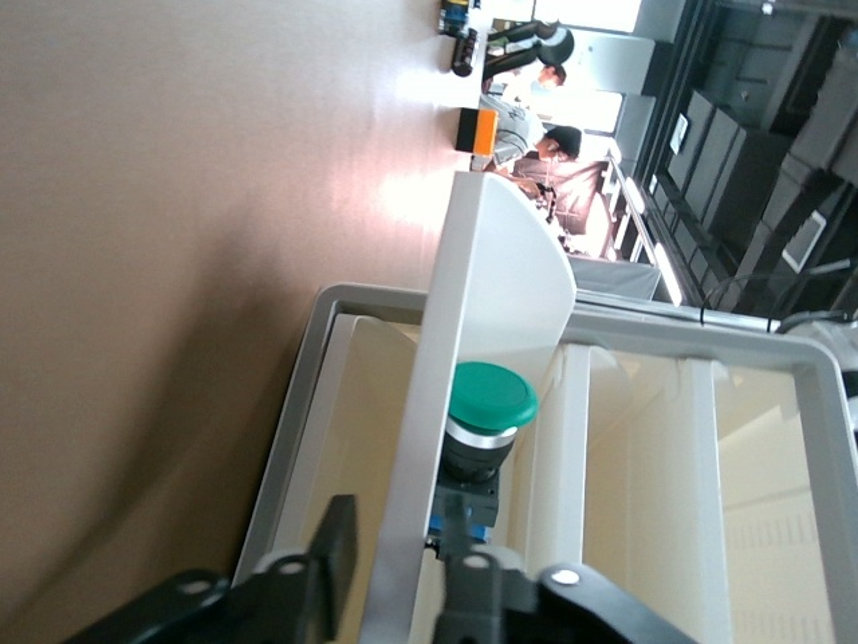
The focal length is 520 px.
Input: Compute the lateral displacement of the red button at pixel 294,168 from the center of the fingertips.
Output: I can't tell, because I don't see any red button.
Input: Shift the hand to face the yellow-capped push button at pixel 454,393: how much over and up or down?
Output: I don't see any yellow-capped push button in this image.
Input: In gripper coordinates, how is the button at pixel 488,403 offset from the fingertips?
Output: 30mm to the right; 34mm up; 20mm forward
